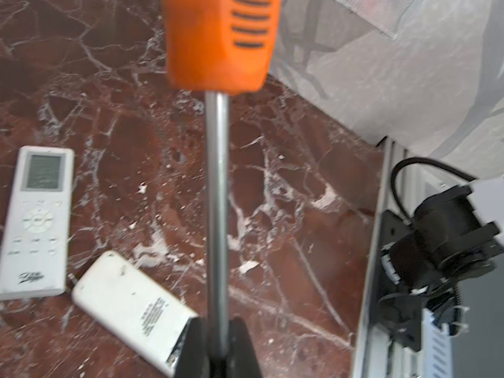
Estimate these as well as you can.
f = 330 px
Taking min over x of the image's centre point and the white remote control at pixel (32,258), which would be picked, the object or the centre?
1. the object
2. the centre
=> 1
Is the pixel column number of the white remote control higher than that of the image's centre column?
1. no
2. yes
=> 1
